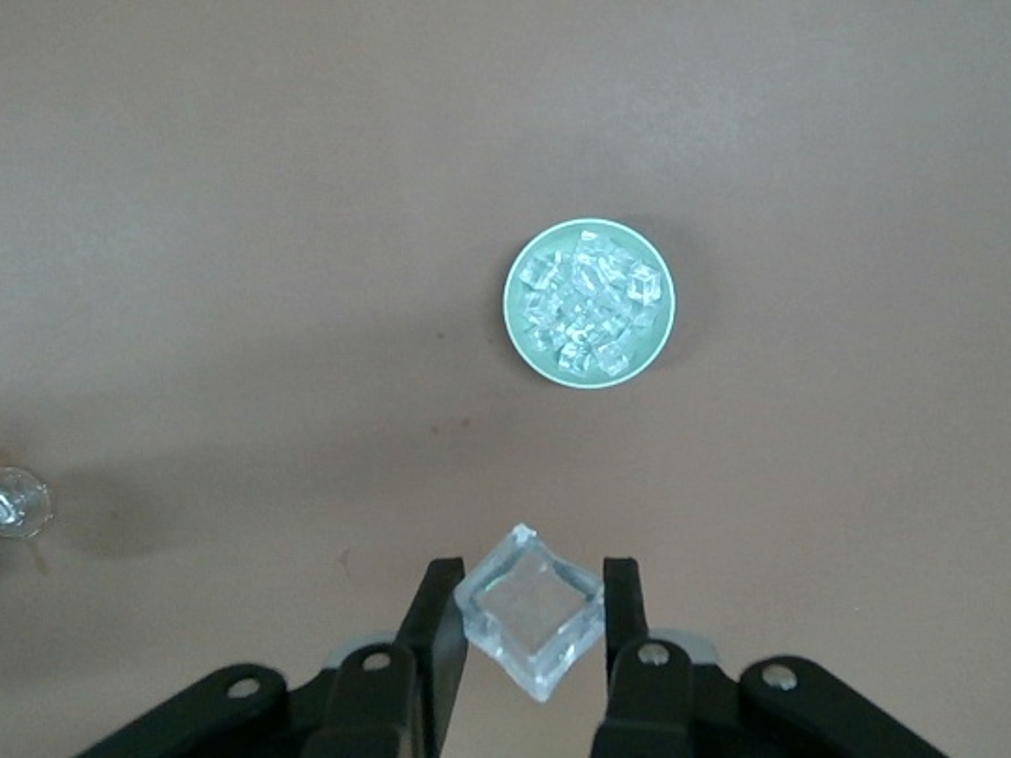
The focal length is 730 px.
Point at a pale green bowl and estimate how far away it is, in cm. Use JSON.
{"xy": [561, 237], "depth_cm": 57.6}
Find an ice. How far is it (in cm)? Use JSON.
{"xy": [531, 606], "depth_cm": 15.5}
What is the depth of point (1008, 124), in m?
0.593
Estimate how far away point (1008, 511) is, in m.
0.655
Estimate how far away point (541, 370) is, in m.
0.579
